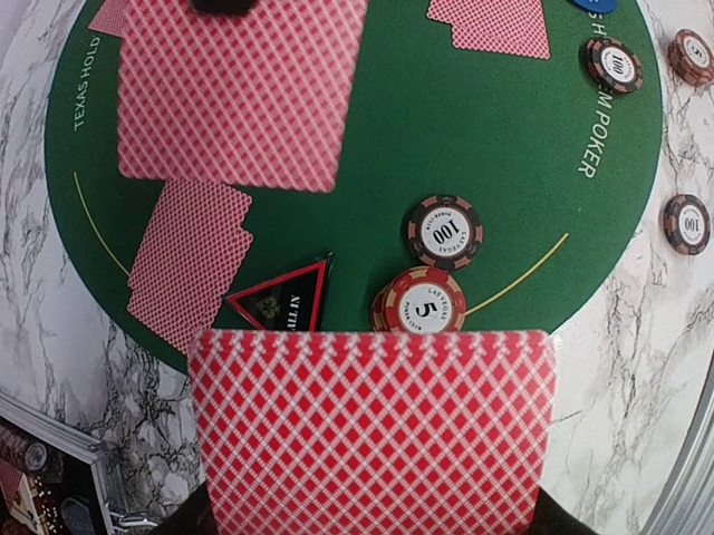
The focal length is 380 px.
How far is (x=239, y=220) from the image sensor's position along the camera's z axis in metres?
0.21

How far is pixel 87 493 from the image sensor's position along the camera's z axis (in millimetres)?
198

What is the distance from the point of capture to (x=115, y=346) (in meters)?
0.23

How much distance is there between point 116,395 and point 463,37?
1.113 feet

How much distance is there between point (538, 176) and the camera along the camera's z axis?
195 mm

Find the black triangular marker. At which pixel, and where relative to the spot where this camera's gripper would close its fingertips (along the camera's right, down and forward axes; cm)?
(285,300), offset (-4.3, -4.0, 10.6)

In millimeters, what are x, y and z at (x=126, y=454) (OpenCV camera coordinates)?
(-183, 138, 228)

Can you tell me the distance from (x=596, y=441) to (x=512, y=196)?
0.17m

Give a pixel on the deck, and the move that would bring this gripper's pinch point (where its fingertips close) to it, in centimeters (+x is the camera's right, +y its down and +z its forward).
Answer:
(373, 430), offset (0.0, -2.8, -3.6)

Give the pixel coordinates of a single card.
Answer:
(240, 89)

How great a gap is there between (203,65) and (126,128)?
0.078ft

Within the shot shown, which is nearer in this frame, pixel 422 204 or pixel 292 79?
pixel 292 79

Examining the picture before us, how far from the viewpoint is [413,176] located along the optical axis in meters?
0.20

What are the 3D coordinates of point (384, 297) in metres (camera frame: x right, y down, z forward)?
(0.010, 0.011, 0.191)

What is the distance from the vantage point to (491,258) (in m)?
0.20

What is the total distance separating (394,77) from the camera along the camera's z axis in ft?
0.66

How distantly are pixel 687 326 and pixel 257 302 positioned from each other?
0.28 metres

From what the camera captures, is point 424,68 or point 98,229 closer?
point 424,68

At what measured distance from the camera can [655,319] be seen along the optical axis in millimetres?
192

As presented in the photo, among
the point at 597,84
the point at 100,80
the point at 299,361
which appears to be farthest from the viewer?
the point at 100,80
